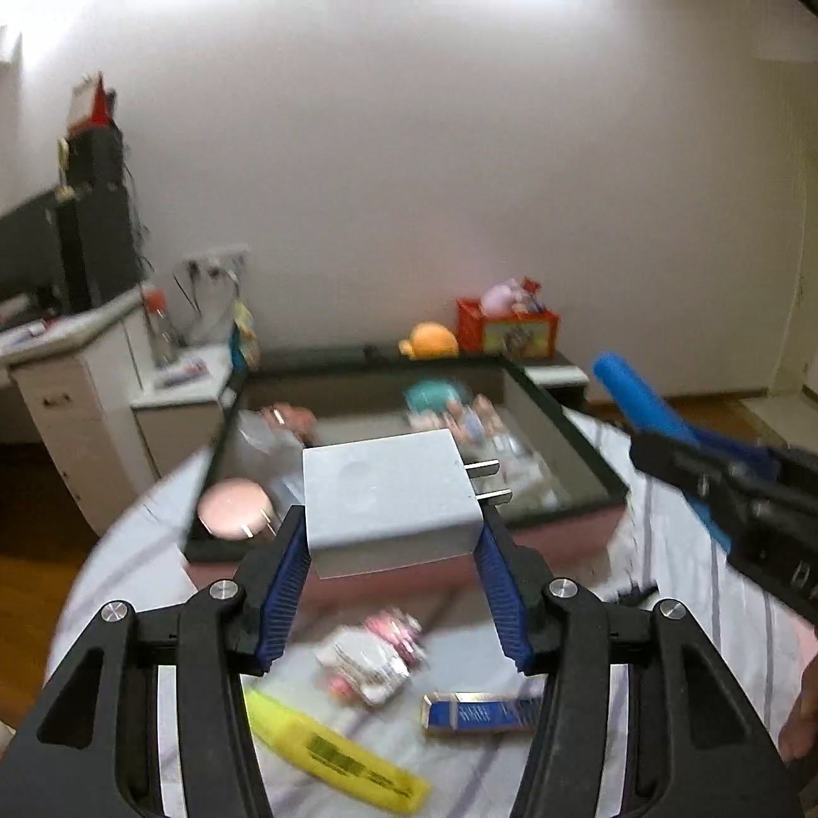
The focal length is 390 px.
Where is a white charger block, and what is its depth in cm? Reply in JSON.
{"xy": [386, 504], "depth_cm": 10.7}
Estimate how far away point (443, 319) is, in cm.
140.5
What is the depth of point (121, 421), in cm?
92.7
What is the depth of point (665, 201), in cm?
121.8
